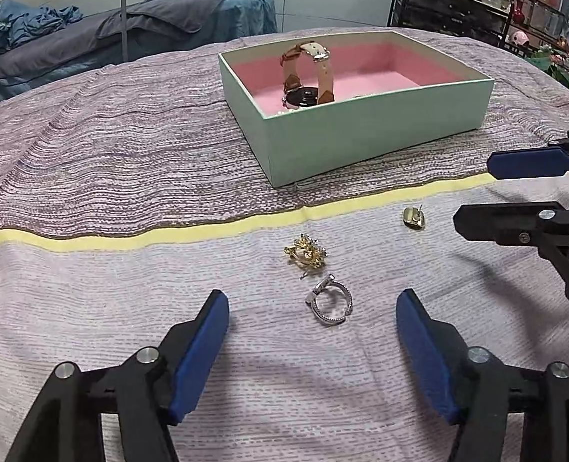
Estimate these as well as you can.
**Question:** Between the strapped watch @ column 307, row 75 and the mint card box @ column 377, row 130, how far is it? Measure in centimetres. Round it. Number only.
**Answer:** 14

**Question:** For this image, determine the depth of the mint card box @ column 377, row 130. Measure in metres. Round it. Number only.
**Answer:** 0.18

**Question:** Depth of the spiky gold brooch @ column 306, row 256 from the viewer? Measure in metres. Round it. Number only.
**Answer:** 0.15

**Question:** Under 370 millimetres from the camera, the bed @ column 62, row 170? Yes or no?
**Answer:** yes

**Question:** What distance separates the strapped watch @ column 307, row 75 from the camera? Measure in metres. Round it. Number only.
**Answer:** 0.28

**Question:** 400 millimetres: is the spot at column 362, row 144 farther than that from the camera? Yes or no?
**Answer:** no

